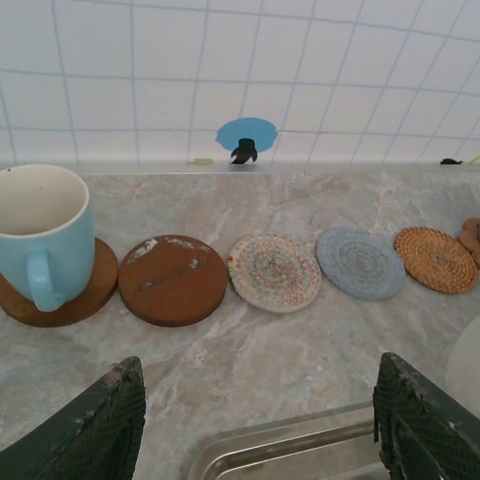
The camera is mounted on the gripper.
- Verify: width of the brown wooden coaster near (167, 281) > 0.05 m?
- Yes.
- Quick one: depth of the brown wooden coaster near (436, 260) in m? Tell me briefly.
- Its depth is about 0.495 m.
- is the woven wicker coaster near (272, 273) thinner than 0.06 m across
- No.
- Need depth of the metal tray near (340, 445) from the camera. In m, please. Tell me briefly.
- The metal tray near (340, 445) sits about 0.324 m away.
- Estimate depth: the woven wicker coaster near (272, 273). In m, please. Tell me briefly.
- Its depth is about 0.431 m.
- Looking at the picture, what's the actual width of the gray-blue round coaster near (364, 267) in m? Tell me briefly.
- Maybe 0.108 m.
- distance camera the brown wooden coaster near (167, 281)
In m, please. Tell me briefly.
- Roughly 0.393 m.
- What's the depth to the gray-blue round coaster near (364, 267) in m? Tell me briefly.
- I'd say 0.463 m.
